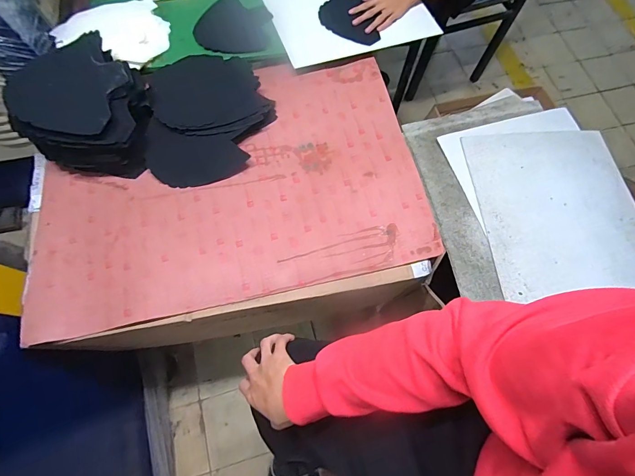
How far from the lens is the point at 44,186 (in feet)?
2.43

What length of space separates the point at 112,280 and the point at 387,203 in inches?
21.54

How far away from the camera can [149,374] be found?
108.0 centimetres

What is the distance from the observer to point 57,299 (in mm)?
658

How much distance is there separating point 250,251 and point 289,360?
0.911ft

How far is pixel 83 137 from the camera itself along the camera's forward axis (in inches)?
25.55

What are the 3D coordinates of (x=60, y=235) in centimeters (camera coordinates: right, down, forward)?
(-48.9, -0.7, 70.1)

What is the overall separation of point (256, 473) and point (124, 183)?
0.91 meters

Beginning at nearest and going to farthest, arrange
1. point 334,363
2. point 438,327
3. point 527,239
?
point 438,327 → point 334,363 → point 527,239

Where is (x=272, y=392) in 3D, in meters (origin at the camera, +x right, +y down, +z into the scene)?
(-0.054, 0.189, 0.451)

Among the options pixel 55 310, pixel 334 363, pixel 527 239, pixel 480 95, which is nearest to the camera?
pixel 334 363

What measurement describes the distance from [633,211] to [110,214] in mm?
1189

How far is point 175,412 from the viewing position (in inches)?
44.34

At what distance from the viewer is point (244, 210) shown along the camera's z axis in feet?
2.41

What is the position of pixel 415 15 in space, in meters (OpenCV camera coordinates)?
(0.252, -0.573, 0.881)

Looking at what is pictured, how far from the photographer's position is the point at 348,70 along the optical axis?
2.757 feet

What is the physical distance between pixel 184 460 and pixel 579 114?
2.06 metres

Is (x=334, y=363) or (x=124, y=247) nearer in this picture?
(x=334, y=363)

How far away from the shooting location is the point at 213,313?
2.201 feet

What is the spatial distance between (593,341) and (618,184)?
91.4 cm

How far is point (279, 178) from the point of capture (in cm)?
76.3

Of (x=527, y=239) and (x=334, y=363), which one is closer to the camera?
(x=334, y=363)

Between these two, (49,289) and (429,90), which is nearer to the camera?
(49,289)
